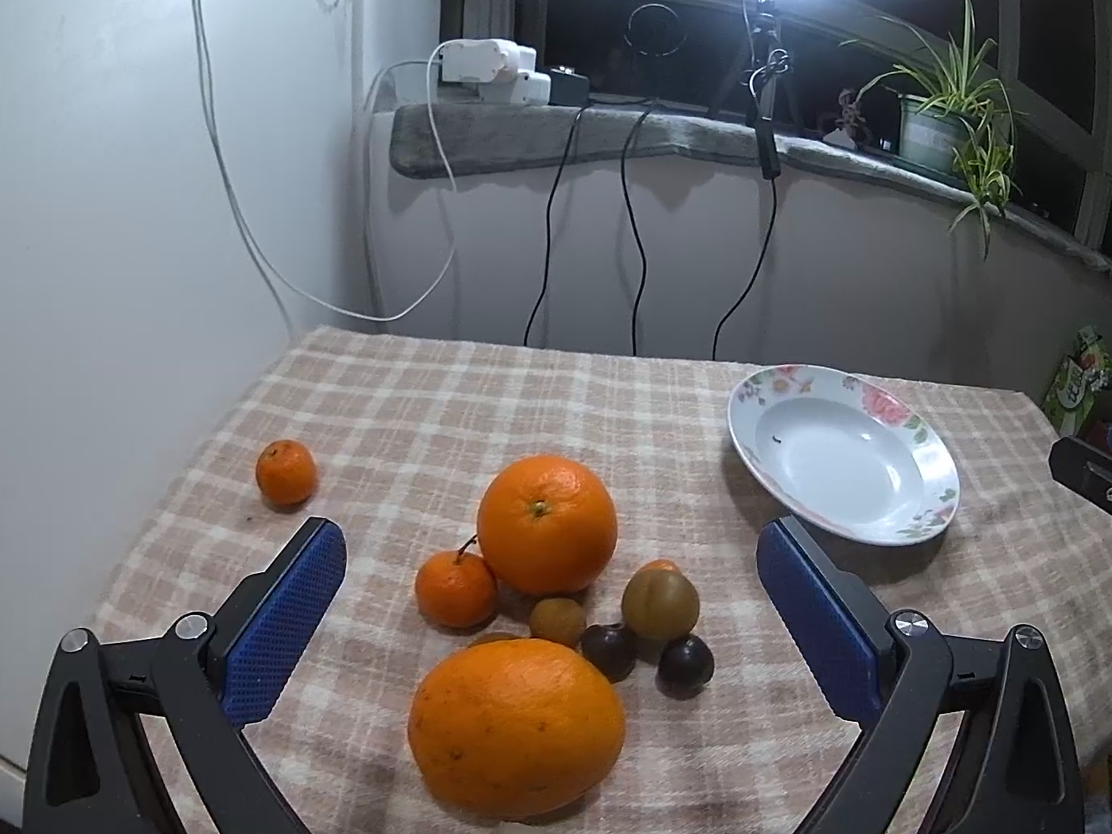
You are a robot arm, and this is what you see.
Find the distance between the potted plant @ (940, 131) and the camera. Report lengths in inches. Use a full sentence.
Measured from the camera, the potted plant @ (940, 131) is 17.7 in away.
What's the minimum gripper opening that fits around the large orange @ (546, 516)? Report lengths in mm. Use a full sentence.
The breadth of the large orange @ (546, 516) is about 60 mm.
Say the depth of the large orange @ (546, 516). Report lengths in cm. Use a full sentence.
From where the picture was taken, the large orange @ (546, 516) is about 18.8 cm away.
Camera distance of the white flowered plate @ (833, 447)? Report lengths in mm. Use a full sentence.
From the lens, the white flowered plate @ (833, 447) is about 311 mm away.
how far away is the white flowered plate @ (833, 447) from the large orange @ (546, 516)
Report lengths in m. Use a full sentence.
Between the large orange @ (546, 516) and the white flowered plate @ (833, 447), the distance is 0.240 m.
